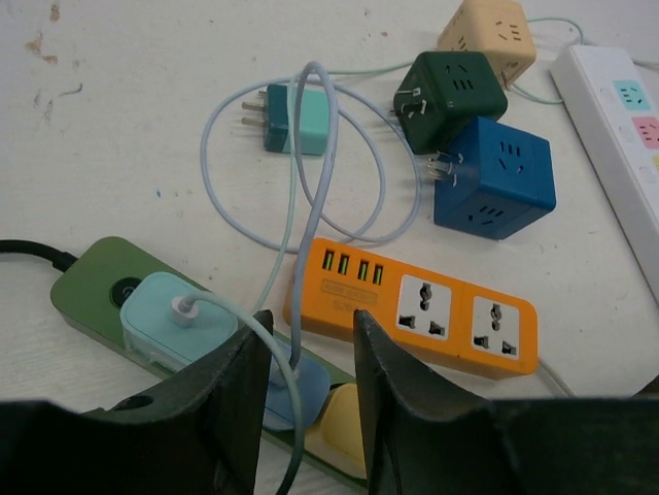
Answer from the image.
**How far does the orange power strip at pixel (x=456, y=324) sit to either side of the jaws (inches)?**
3 in to the right

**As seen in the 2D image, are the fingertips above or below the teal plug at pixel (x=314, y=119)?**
Below

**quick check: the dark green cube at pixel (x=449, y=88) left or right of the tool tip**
Right

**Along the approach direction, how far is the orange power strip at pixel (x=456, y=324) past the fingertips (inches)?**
About 2 in

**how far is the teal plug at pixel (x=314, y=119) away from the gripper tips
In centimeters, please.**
About 17 cm

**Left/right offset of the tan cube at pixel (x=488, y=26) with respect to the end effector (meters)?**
0.13 m to the right

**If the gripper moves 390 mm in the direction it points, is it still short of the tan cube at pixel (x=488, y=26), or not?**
No

